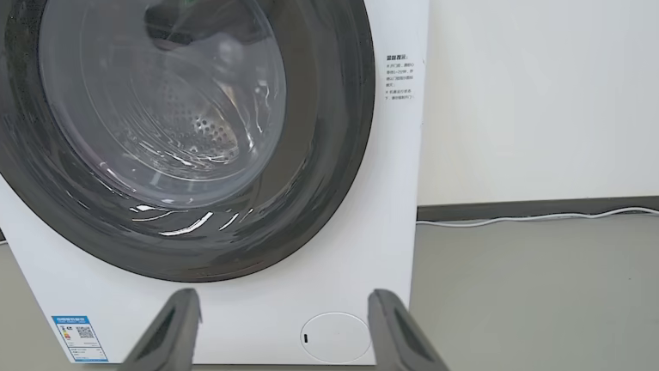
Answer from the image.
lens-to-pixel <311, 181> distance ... 53.6cm
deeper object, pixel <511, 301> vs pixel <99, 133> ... pixel <511, 301>
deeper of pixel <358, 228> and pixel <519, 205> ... pixel <519, 205>
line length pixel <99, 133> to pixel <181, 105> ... 12.4cm
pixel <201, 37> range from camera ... 52.9cm
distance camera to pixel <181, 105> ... 56.4cm
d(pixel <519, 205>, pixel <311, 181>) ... 92.8cm
